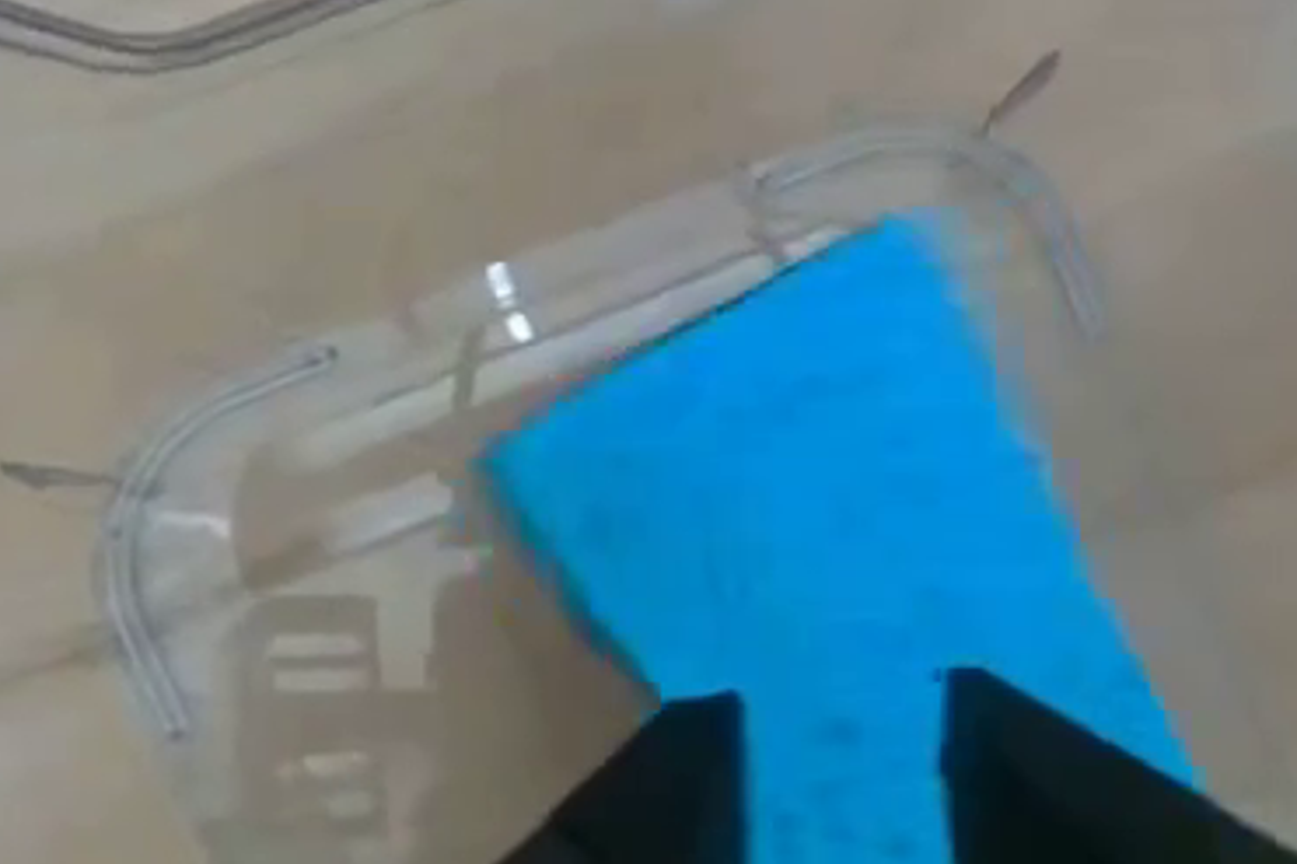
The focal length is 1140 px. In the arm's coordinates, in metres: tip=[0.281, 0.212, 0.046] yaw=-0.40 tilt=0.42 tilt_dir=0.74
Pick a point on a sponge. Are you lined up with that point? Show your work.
Sponge: at (819, 501)
Spot straight below the gripper: (766, 678)
Offset right in the image ≈ 0.006 m
Offset up in the image ≈ 0.021 m
Image right, in the arm's axes = (cos(yaw), sin(yaw)) = (cos(-0.40), sin(-0.40)) = (0.921, -0.389)
Image up, in the arm's axes = (-sin(yaw), cos(yaw)) = (0.389, 0.921)
Move = offset right * image right + offset up * image up = 0.006 * (0.921, -0.389) + 0.021 * (0.389, 0.921) = (0.014, 0.017) m
New position = tip + move = (0.281, 0.212) + (0.014, 0.017) = (0.295, 0.229) m
Length of the move = sqrt(0.014^2 + 0.017^2) = 0.022 m
Lined up (within 0.02 m)? 0.022 >= 0.02, so no
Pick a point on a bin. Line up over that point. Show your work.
Bin: at (197, 571)
Spot straight below the gripper: (766, 678)
Offset right in the image ≈ -0.073 m
Offset up in the image ≈ 0.013 m
Image right, in the arm's axes = (cos(yaw), sin(yaw)) = (cos(-0.40), sin(-0.40)) = (0.921, -0.389)
Image up, in the arm's axes = (-sin(yaw), cos(yaw)) = (0.389, 0.921)
Move = offset right * image right + offset up * image up = -0.073 * (0.921, -0.389) + 0.013 * (0.389, 0.921) = (-0.062, 0.040) m
New position = tip + move = (0.281, 0.212) + (-0.062, 0.040) = (0.219, 0.252) m
Length of the move = sqrt((-0.062)^2 + 0.040^2) = 0.074 m
Already lined up (within 0.02 m)? 0.074 >= 0.02, so no
